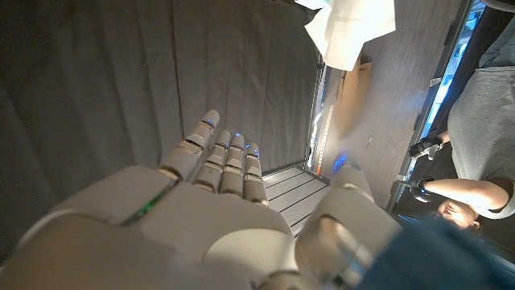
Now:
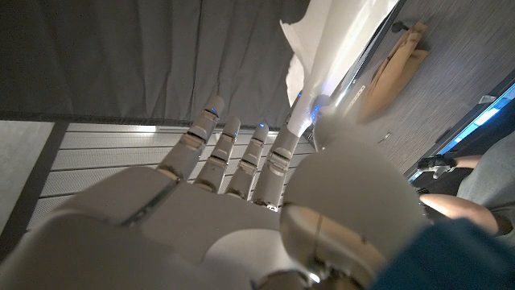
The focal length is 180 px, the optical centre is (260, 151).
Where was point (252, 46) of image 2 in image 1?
[230, 107]
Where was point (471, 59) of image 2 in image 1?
[407, 56]
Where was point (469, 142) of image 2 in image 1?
[441, 119]
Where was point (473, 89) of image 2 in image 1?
[421, 76]
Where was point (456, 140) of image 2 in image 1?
[430, 121]
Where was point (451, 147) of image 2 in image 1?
[429, 128]
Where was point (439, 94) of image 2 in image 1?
[397, 90]
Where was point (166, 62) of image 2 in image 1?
[156, 148]
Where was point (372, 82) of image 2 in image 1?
[338, 99]
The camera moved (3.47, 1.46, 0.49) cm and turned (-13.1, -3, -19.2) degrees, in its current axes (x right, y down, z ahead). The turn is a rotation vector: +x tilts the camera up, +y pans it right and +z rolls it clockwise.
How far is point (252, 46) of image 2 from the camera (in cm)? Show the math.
In image 1: (230, 107)
Lens distortion: small, but non-square pixels can throw off triangulation
Estimated depth ≈ 69.6 cm
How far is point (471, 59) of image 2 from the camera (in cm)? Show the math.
In image 1: (407, 56)
Lens distortion: small, but non-square pixels can throw off triangulation
Estimated depth ≈ 127.9 cm
